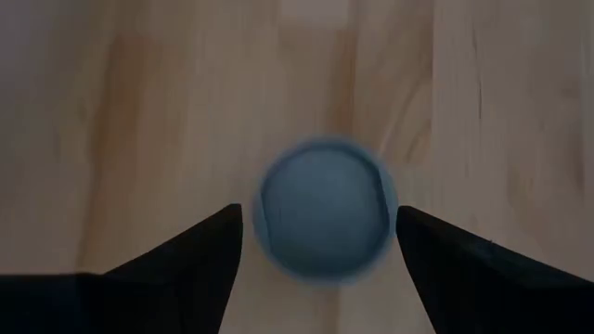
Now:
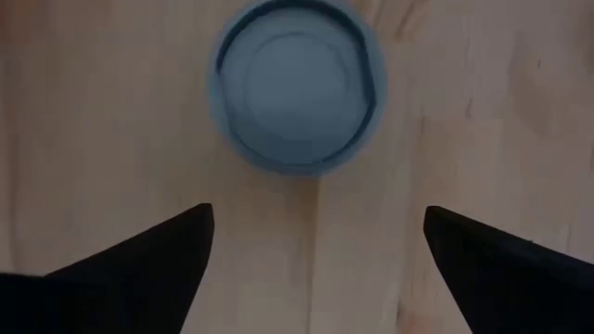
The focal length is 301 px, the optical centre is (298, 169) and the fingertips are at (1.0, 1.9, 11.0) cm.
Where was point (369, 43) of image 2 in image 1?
[382, 171]
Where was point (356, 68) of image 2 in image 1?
[372, 191]
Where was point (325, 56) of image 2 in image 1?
[346, 182]
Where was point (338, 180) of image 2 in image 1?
[356, 293]
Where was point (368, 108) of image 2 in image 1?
[383, 224]
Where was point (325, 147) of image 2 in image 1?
[345, 261]
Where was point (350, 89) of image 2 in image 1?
[367, 208]
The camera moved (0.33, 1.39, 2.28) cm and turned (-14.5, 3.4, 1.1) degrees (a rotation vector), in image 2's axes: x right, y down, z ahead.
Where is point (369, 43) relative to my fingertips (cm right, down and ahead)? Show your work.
Match in image 1: (382, 171)
Lens distortion: small
Corrected for the turn = (382, 171) rotated by (14.5, -3.4, -1.1) degrees = (365, 92)
Parallax in y = 92 - 43 = 49 px
Pixels from centre = 92 - 169 = -77 px
Depth = (focal length · move down - pixels from centre · move ahead) / parallax = (301 · 1.39 - (-77) · 2.28) / 49 = (418.39 - (-175.56)) / 49 = 593.95 / 49 = 12.1 cm
Right of the camera = (x - centre x) · depth / focal length = (369 - 298) · 12.1 / 301 = 2.9 cm
Down from the camera = (y - centre y) · depth / focal length = (43 - 169) · 12.1 / 301 = -5.1 cm
Offset = (right, down, depth) - fingertips = (2.9, -5.1, 12.1) - (1.0, 1.9, 11.0) = (1.9, -7.0, 1.1) cm
Between the fingers? no
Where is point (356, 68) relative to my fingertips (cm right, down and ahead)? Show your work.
Match in image 1: (372, 191)
Lens distortion: small
Corrected for the turn = (372, 191) rotated by (14.5, -3.4, -1.1) degrees = (354, 113)
Parallax in y = 113 - 68 = 45 px
Pixels from centre = 113 - 169 = -56 px
Depth = (focal length · move down - pixels from centre · move ahead) / parallax = (301 · 1.39 - (-56) · 2.28) / 45 = (418.39 - (-127.68)) / 45 = 546.07 / 45 = 12.1 cm
Right of the camera = (x - centre x) · depth / focal length = (356 - 298) · 12.1 / 301 = 2.3 cm
Down from the camera = (y - centre y) · depth / focal length = (68 - 169) · 12.1 / 301 = -4.1 cm
Offset = (right, down, depth) - fingertips = (2.3, -4.1, 12.1) - (1.0, 1.9, 11.0) = (1.3, -6.0, 1.1) cm
Between the fingers? no
